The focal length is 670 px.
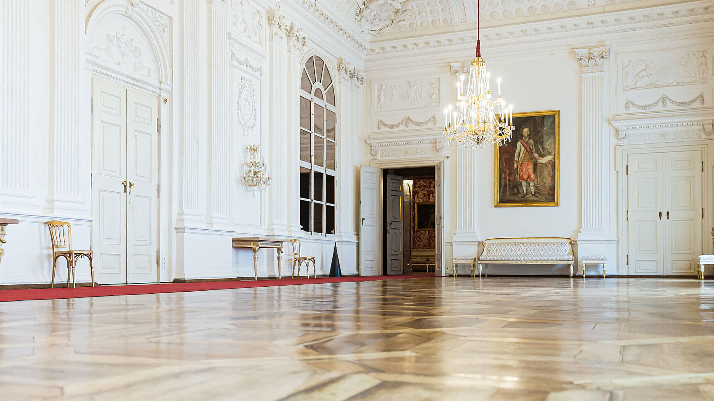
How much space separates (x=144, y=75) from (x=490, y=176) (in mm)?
7595

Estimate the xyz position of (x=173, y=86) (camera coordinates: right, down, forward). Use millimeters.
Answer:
(-2328, -1447, 8403)

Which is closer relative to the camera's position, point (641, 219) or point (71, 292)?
point (71, 292)

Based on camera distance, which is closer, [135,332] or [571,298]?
[135,332]

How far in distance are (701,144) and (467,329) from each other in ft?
38.5

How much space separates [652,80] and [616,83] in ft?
1.94

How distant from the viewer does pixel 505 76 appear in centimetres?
1365

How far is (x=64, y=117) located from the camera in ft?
21.9

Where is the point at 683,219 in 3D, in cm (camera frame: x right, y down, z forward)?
(584, 34, 1256)

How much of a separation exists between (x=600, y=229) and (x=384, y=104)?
4.90 m

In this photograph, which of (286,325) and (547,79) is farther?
(547,79)

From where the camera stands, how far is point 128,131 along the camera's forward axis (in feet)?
25.4

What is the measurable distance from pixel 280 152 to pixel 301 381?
9797 mm

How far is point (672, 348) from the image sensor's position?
6.13 feet

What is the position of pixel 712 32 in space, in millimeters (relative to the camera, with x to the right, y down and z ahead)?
(6320, -2993, 12567)

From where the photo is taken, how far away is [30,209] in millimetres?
6220

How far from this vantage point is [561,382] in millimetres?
1307

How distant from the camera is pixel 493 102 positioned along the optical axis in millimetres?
12722

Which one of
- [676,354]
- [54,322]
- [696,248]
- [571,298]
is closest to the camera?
[676,354]

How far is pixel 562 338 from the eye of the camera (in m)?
2.12

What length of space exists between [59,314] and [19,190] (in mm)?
3623

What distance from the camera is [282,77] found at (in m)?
11.1

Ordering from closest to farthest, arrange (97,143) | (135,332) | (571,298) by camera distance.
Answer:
(135,332) < (571,298) < (97,143)
